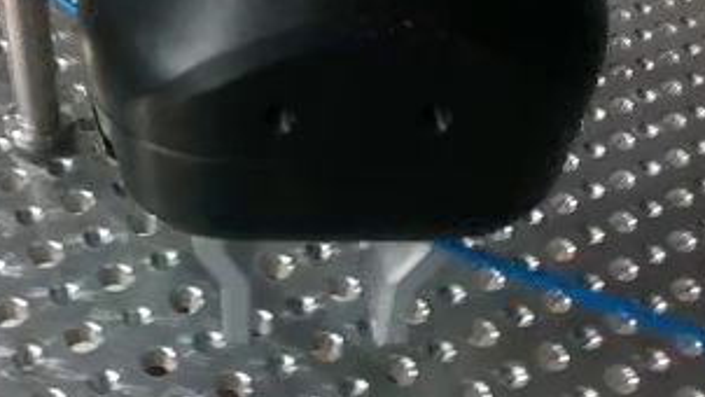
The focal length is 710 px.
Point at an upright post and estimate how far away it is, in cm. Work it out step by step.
Position in the image: (31, 71)
Edge pixels: (11, 74), (55, 70)
Size in the image = √((55 - 11)² + (74 - 70)²) = 44 px
Physical size ≈ 1.2 cm
Distance = focal length × physical size / size in the image = 710 × 1.2 / 44 = 19.4 cm
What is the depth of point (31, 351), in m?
0.177
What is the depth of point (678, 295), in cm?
21.8
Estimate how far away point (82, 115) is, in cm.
22.2
